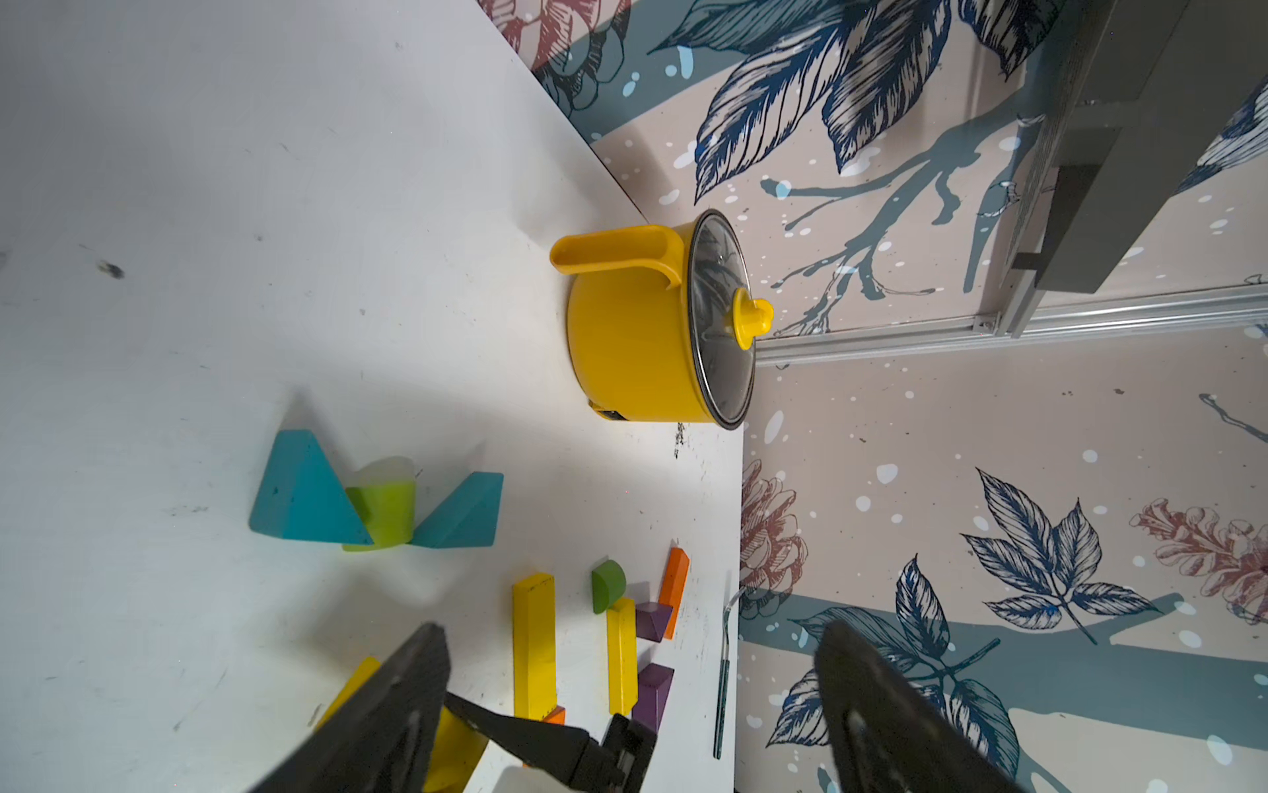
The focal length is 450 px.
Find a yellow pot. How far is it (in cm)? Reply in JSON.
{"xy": [666, 320], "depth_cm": 32.4}
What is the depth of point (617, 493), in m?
0.446
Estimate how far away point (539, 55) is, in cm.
38.8
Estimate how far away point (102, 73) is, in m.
0.161
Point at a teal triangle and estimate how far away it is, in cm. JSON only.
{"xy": [301, 507], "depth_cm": 18.1}
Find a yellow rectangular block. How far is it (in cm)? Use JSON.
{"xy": [623, 642], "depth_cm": 41.2}
